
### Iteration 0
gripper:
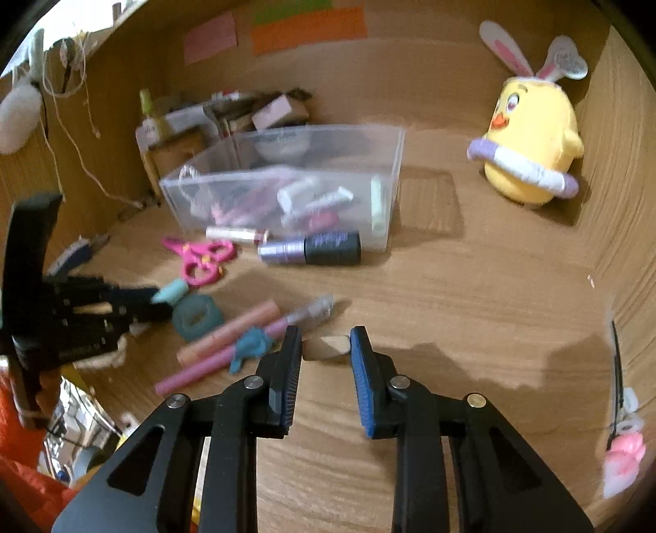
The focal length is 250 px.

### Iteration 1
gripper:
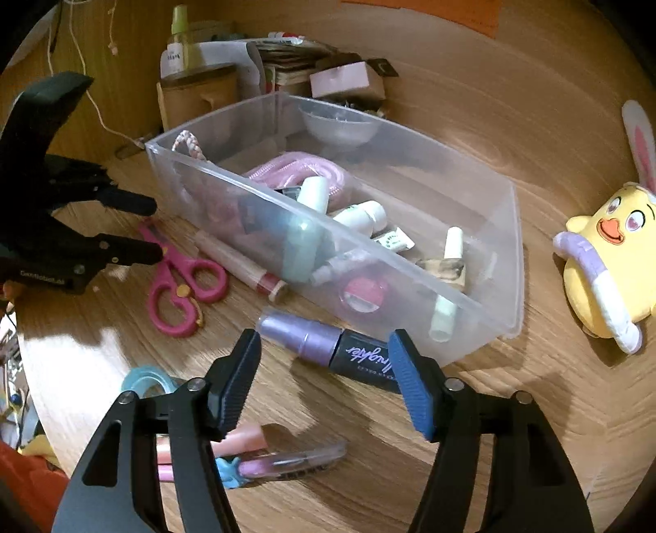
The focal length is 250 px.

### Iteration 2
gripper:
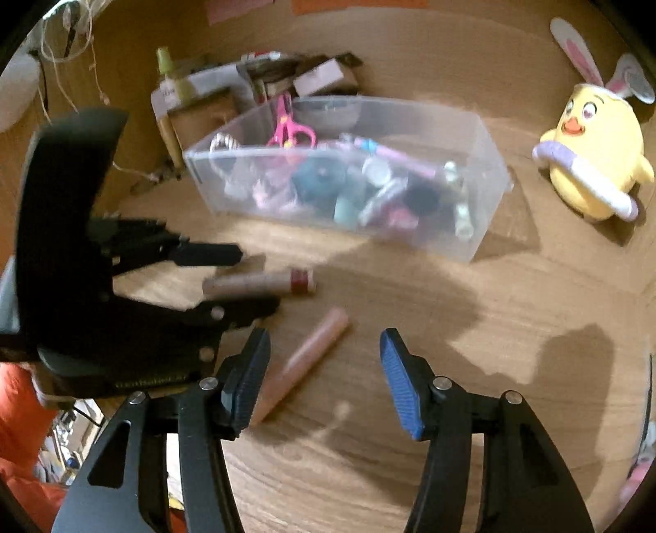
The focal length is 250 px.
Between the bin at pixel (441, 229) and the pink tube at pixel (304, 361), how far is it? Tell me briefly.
They're about 4.8 inches apart.
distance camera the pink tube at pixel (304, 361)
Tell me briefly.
5.1 inches.
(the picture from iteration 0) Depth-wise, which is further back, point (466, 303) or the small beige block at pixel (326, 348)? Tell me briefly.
It would be point (466, 303).
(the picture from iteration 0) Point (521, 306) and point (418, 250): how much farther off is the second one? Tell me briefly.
Point (418, 250) is farther by 2.4 inches.
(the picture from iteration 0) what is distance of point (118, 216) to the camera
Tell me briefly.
15.5 inches or so.
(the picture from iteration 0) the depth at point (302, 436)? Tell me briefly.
4.7 inches from the camera.
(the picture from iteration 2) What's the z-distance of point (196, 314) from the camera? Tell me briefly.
Approximately 4.4 inches.
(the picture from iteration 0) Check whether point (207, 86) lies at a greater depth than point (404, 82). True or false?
true
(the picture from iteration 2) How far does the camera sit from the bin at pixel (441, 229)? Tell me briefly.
6.3 inches.
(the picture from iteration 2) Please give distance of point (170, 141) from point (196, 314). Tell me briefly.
My estimate is 14.1 inches.
